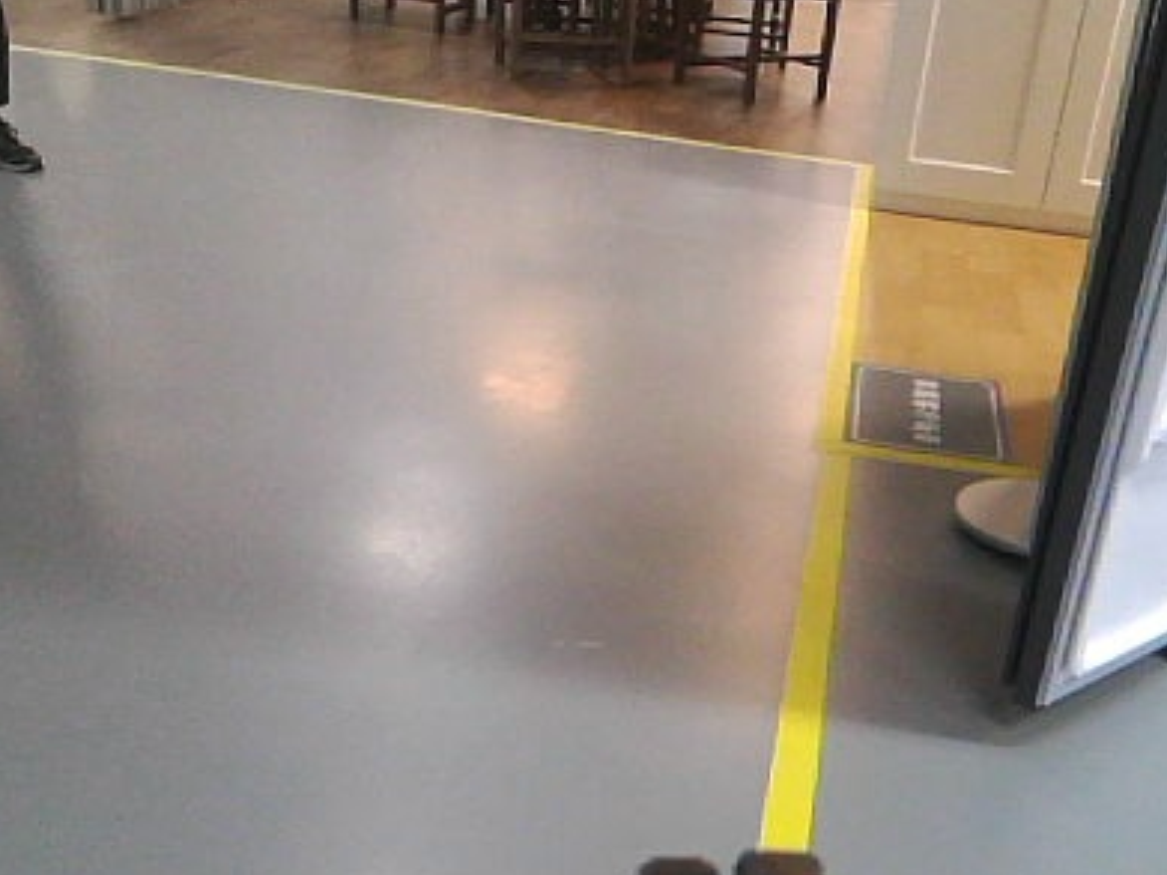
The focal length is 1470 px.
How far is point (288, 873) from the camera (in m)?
1.477
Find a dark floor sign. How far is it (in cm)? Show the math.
Pixel: (923, 413)
Endpoints: (850, 402), (1004, 423)
Apparent span = √((1004 − 850)² + (423 − 402)²) = 155 px
True span ≈ 29.1 cm
Depth = focal length × true span ÷ apparent span = 1470 × 29.1 ÷ 155 = 276.0 cm
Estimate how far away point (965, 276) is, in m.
3.671
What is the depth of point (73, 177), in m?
3.688
